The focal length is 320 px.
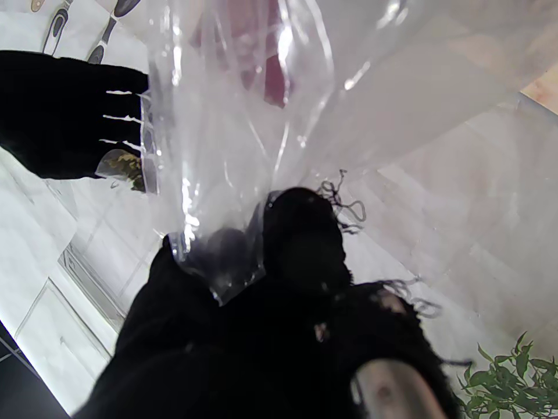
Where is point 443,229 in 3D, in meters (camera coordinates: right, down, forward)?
(0.215, 0.027, 0.426)

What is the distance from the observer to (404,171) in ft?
1.441

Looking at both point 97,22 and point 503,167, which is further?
point 97,22

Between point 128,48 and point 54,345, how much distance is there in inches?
23.66

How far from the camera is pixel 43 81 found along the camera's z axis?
0.758ft

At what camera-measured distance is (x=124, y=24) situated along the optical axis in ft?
1.768

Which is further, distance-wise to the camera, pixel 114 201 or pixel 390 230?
pixel 114 201

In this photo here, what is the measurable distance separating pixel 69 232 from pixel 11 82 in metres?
0.469

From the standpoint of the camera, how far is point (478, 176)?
415mm

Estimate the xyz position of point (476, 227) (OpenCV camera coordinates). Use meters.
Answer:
(0.251, 0.023, 0.415)

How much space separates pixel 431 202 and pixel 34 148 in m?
0.438

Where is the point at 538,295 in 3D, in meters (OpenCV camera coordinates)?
(0.315, 0.105, 0.395)

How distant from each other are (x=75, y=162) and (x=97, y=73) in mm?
77

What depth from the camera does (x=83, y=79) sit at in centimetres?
25.4

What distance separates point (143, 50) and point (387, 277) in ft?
1.745

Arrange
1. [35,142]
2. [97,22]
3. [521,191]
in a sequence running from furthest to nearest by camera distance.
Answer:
[97,22] → [521,191] → [35,142]

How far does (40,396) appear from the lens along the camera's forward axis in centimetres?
165.3

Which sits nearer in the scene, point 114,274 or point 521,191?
point 521,191

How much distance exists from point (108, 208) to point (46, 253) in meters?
0.186

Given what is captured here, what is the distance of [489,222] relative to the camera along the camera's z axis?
0.411 meters

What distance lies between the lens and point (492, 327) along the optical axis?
40.9 centimetres

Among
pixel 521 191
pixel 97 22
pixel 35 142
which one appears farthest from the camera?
pixel 97 22

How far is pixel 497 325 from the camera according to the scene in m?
0.407
